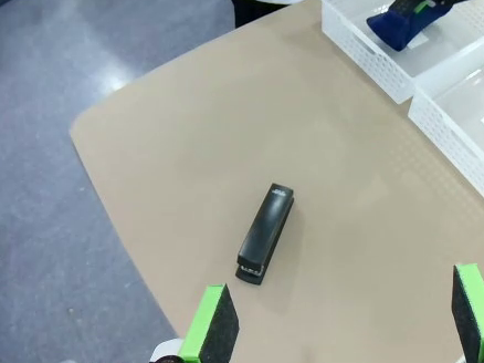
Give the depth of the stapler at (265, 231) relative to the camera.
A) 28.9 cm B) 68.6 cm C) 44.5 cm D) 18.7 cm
C

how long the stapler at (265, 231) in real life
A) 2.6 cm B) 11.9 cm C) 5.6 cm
B

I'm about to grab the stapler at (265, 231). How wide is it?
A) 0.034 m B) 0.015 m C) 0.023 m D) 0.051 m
A

